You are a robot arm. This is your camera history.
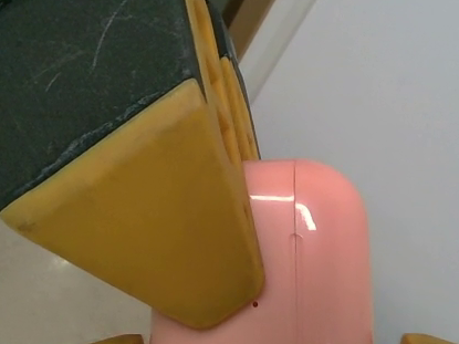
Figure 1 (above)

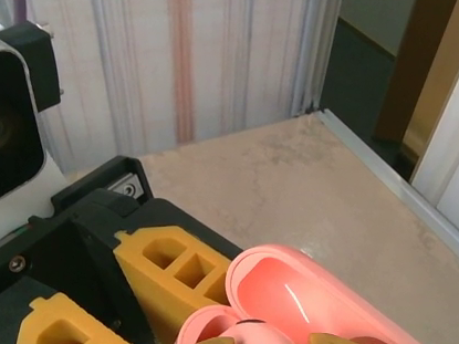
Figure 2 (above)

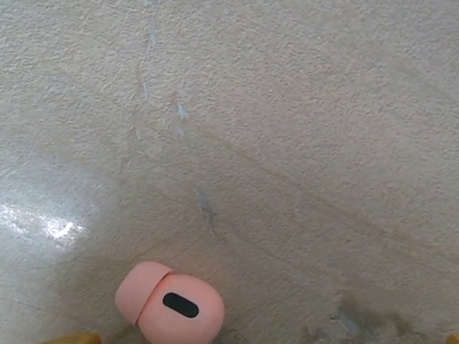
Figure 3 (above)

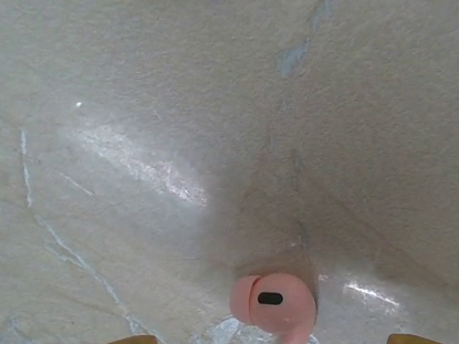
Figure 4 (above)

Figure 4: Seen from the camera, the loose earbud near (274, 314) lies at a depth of 10.7 centimeters.
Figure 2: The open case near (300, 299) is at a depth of 10.1 centimeters.
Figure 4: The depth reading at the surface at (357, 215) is 10.5 centimeters.
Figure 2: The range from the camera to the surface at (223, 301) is 12.3 centimeters.
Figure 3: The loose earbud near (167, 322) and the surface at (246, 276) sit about 1.9 centimeters from each other.
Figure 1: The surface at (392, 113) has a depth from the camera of 56.9 centimeters.
